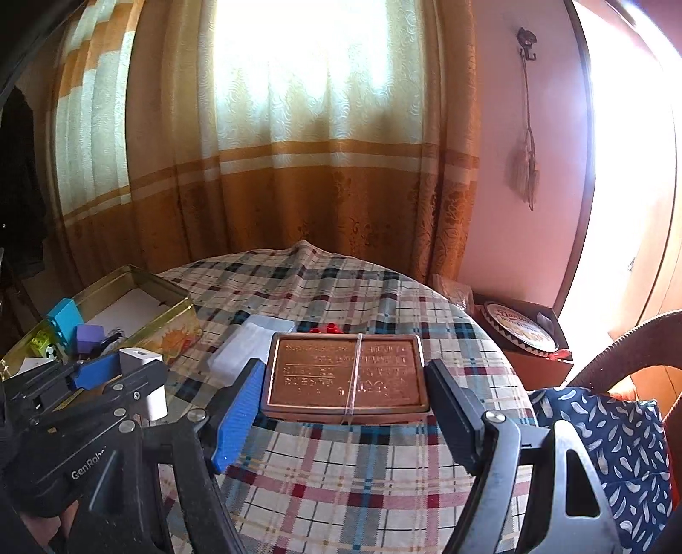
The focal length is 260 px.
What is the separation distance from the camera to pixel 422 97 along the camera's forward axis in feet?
1.36

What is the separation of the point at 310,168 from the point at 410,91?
296 mm

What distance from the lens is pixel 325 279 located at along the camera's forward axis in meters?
0.34

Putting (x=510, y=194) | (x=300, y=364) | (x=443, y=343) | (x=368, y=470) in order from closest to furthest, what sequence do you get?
(x=300, y=364) → (x=368, y=470) → (x=443, y=343) → (x=510, y=194)

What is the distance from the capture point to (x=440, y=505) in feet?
0.35

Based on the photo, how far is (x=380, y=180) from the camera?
22.70 inches

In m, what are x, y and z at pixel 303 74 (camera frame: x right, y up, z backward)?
(-0.096, 0.523, -0.457)

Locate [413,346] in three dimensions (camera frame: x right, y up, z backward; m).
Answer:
(0.033, -0.025, -0.122)

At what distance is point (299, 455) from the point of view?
0.491ft

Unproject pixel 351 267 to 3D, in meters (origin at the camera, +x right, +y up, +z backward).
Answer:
(0.010, 0.036, -0.363)

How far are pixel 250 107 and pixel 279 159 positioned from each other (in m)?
0.19

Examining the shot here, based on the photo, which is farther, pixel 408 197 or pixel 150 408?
pixel 408 197

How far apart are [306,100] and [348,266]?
18.23 inches

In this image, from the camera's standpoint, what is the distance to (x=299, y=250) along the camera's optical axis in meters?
0.39

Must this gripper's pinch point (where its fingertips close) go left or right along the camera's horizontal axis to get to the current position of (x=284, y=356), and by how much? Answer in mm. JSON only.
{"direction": "left", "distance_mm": 29}

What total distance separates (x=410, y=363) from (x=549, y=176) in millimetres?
804

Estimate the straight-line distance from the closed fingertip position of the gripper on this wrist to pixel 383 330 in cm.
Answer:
13.3

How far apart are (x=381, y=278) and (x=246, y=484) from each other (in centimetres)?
27.5

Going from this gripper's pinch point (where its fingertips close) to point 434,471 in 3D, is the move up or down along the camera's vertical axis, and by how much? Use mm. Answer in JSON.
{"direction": "down", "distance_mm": 74}

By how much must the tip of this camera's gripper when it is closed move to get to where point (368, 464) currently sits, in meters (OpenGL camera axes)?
(0.015, -0.073, -0.013)

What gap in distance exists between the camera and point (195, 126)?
0.53m

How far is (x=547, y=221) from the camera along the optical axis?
0.61 meters

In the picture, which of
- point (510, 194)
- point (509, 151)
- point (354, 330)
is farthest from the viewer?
point (510, 194)

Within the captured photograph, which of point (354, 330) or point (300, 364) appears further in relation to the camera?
point (354, 330)

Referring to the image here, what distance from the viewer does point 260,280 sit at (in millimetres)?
354

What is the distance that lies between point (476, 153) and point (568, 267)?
0.58m
